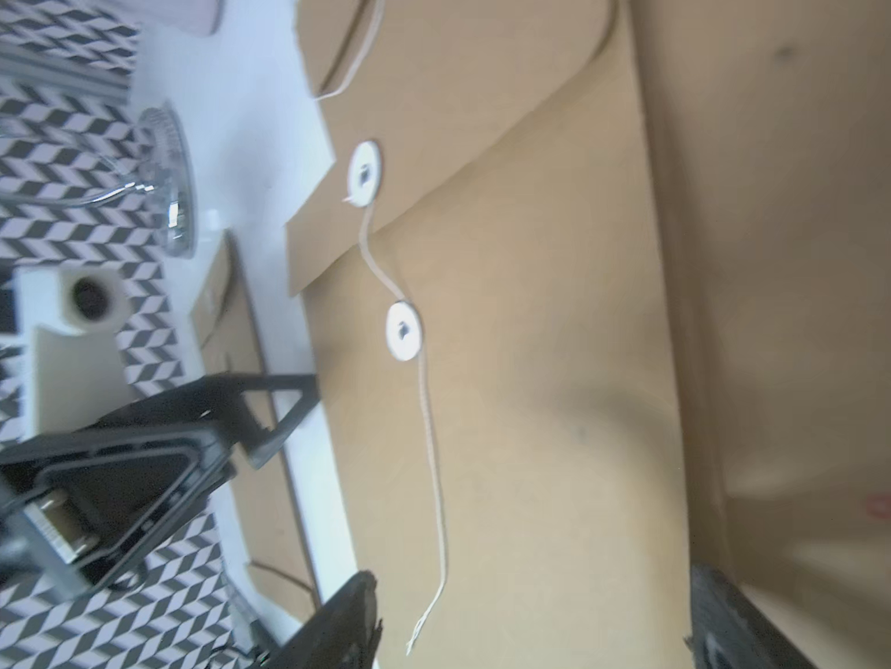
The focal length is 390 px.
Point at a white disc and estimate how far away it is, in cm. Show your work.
Pixel: (403, 322)
Edges: (404, 301), (404, 360)
Apparent size = 360 - 301 = 59 px
Physical size ~ 2.6 cm
Depth = focal length * physical size / apparent size = 390 * 2.6 / 59 = 17.2 cm
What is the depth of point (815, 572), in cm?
8.7
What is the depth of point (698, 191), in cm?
9.1
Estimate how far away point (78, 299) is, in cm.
19.7
